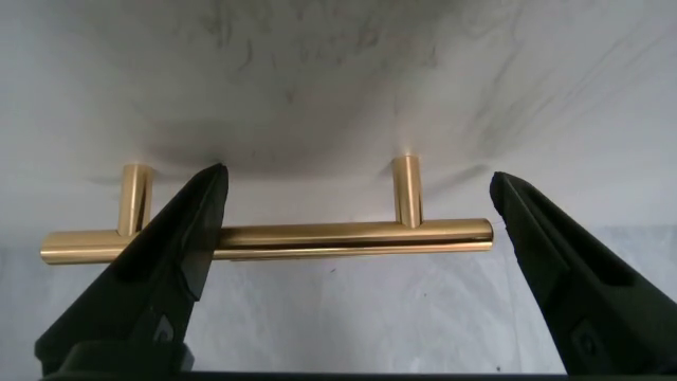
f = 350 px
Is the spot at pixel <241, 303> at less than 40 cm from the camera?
no
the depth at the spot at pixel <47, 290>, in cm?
about 49.3 cm
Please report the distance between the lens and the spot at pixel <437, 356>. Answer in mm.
about 470 mm
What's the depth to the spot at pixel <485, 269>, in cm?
about 48.8 cm
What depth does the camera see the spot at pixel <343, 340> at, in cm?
about 47.2 cm
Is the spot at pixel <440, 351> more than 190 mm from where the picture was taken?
yes
